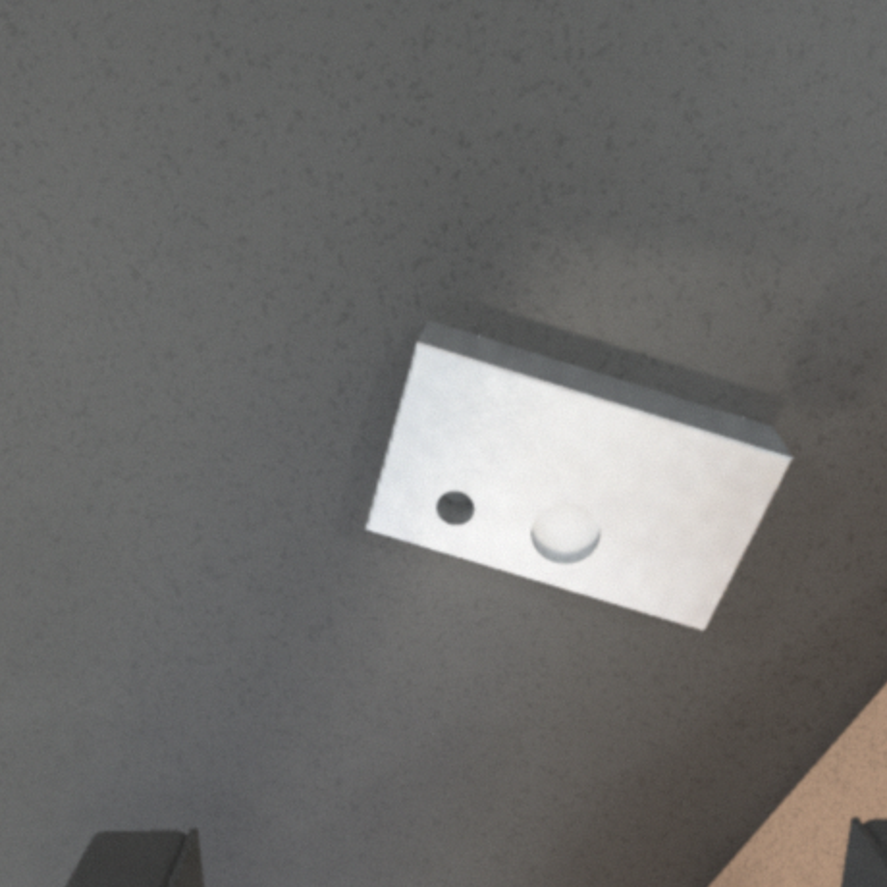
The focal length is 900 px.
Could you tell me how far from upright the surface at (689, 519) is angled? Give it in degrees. ~90 deg
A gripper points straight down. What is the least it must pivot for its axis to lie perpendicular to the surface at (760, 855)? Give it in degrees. ~90 deg
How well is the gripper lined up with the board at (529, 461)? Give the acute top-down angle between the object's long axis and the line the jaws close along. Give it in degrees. ~16 deg
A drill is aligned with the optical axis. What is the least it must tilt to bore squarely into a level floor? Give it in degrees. ~23 deg
